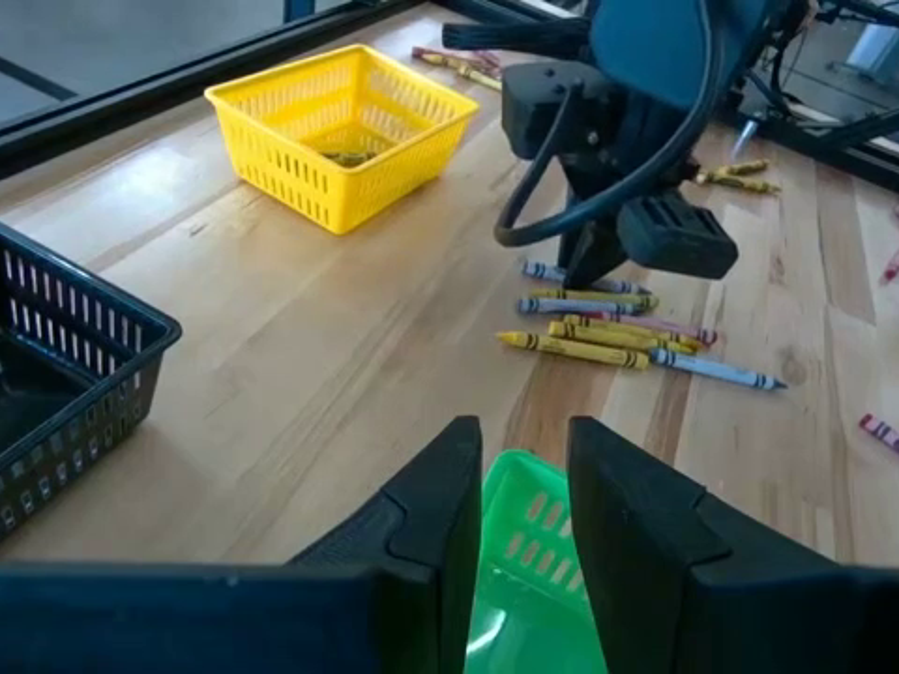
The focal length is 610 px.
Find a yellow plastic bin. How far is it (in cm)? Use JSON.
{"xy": [341, 102], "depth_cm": 46.1}
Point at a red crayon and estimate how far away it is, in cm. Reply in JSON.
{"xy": [881, 431], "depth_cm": 37.1}
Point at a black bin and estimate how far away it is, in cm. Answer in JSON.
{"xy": [19, 347], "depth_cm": 26.8}
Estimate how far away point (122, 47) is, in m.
2.284
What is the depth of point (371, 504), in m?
0.072
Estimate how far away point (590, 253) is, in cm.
36.2
